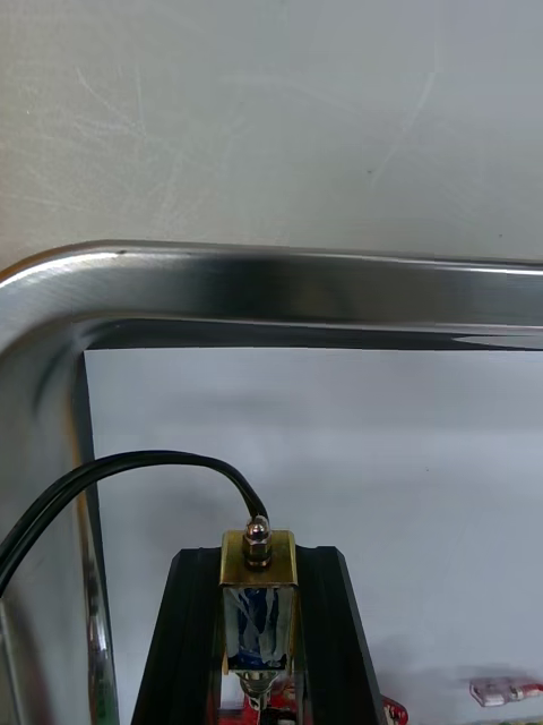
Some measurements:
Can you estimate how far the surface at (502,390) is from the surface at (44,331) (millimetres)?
I get 113 millimetres.
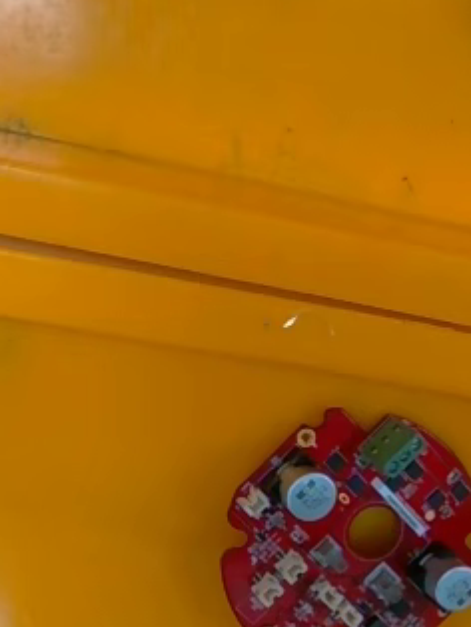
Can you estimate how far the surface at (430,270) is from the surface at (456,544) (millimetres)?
I get 128 millimetres.
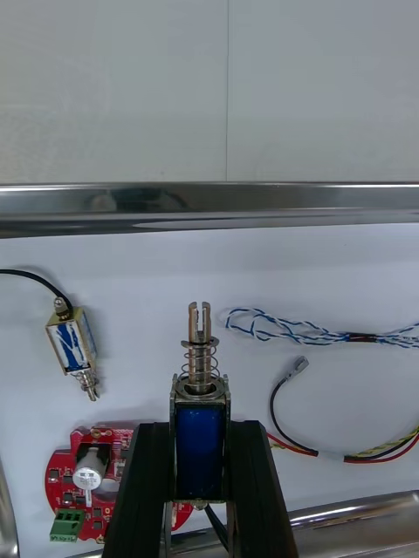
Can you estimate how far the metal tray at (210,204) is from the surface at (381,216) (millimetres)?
I get 107 millimetres.
